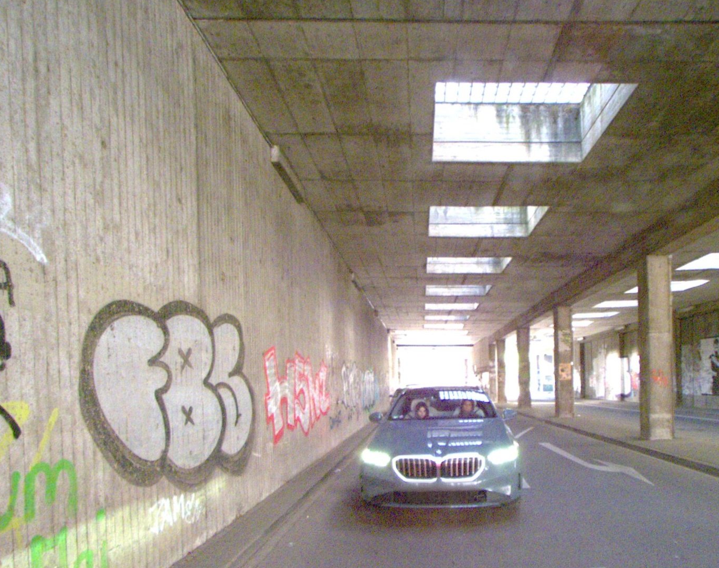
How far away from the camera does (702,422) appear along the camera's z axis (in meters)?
15.0

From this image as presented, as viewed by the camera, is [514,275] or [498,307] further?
[498,307]

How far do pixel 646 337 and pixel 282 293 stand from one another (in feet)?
25.5

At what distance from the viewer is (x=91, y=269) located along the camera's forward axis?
3485 millimetres

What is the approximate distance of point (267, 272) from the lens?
23.3ft

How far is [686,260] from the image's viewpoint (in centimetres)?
1254

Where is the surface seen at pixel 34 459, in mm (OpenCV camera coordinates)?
(-1757, 975, 2751)

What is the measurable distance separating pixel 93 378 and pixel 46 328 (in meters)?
0.47

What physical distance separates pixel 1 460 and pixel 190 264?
2.58m

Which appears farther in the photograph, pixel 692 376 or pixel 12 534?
pixel 692 376

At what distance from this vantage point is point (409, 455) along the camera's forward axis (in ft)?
16.4

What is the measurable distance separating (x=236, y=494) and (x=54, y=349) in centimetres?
300

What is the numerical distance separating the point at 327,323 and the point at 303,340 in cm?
228

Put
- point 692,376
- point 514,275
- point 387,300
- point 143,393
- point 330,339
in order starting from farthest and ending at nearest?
point 692,376 → point 387,300 → point 514,275 → point 330,339 → point 143,393

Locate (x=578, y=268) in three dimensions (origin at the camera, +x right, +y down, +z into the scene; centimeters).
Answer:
(629, -48, 1332)

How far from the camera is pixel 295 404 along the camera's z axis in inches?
313

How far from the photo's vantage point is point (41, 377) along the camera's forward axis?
291 centimetres

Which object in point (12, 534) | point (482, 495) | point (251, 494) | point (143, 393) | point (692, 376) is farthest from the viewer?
point (692, 376)

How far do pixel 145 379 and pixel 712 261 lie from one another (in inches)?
635

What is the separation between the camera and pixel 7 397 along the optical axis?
268 cm

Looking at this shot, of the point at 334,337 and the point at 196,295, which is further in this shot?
the point at 334,337

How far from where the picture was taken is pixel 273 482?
21.6 ft

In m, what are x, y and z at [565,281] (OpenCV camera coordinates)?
(6.75, -0.13, 15.13)
